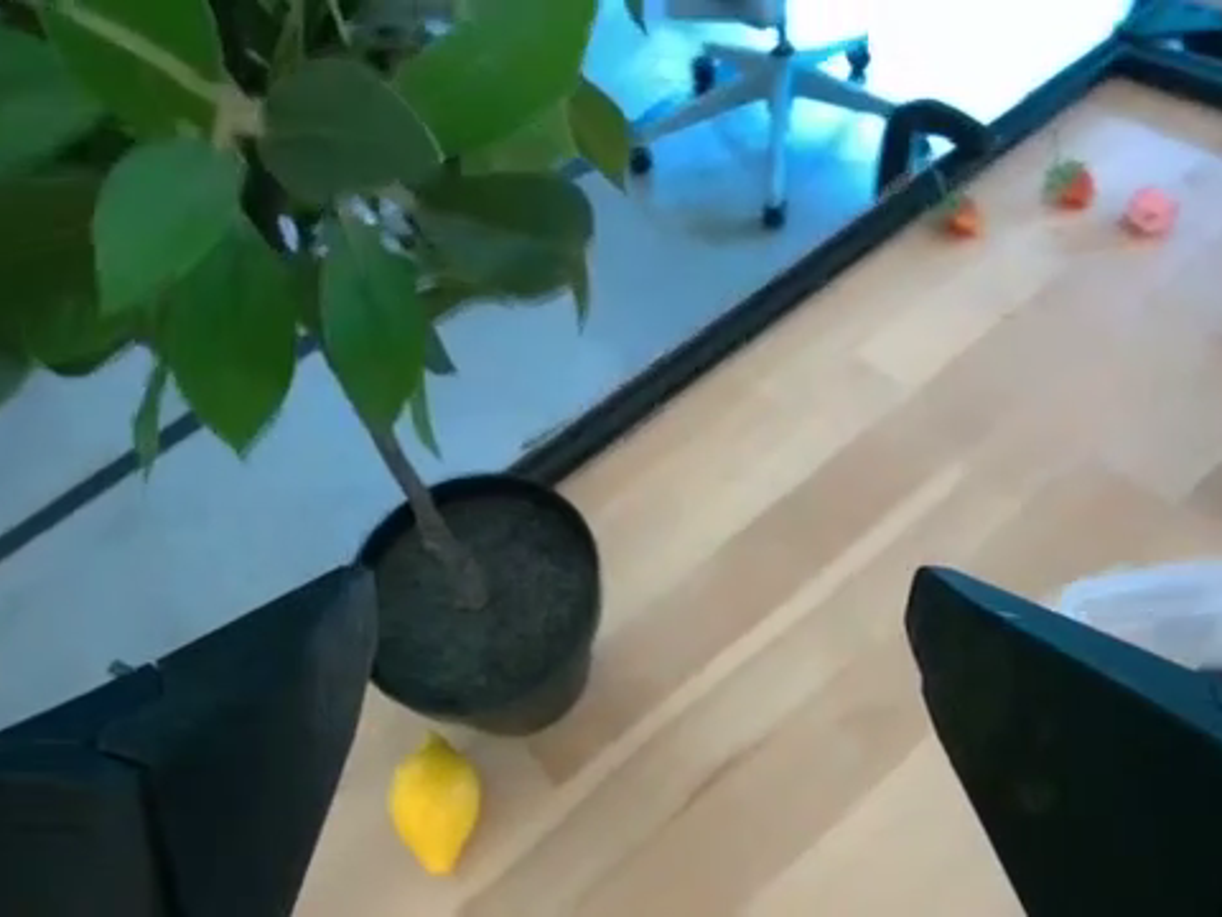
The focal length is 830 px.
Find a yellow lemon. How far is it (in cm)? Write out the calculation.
Location: (434, 806)
Edges: (398, 765), (470, 837)
Size in pixels = √((470 - 398)² + (837 - 765)²) = 102 px
Real size ≈ 5.0 cm
Depth = focal length × real size / size in pixels = 830 × 5.0 / 102 = 40.7 cm
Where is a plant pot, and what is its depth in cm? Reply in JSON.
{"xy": [495, 610], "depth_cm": 38.9}
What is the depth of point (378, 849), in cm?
42.1
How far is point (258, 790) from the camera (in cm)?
8.1
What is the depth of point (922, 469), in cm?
48.3
